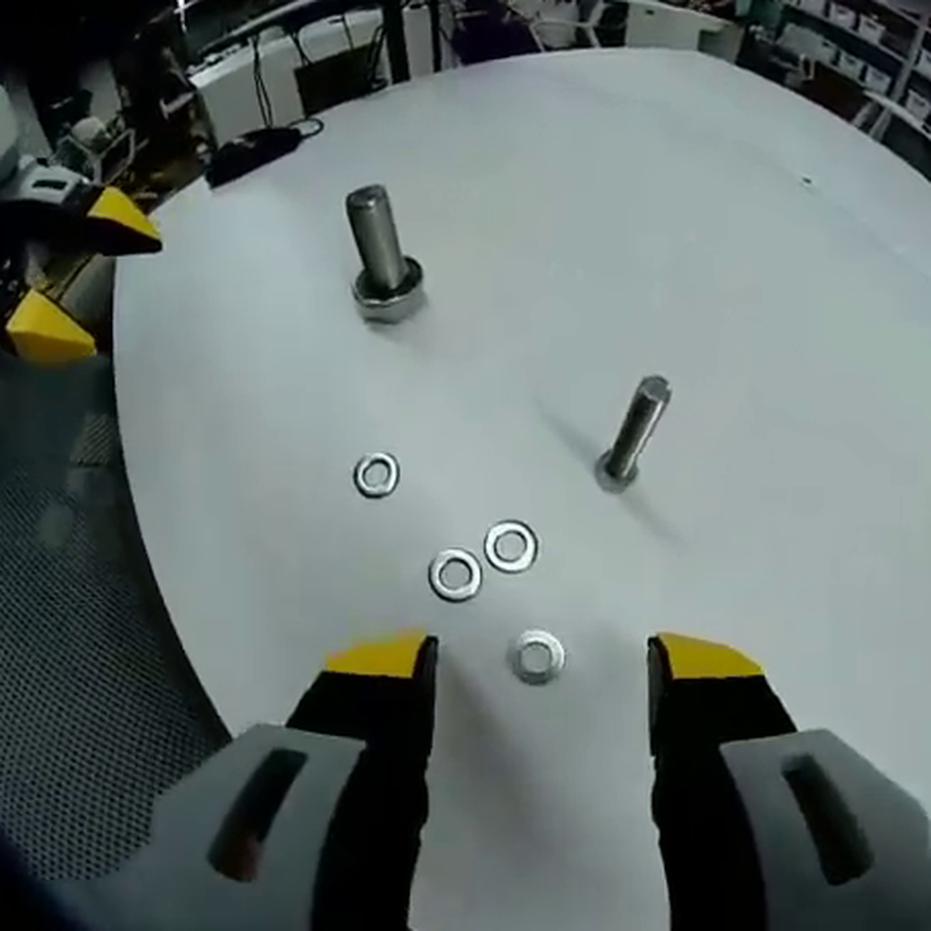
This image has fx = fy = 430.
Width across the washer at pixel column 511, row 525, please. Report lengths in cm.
approximately 1.9 centimeters
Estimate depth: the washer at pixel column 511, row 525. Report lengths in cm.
approximately 15.9 centimeters
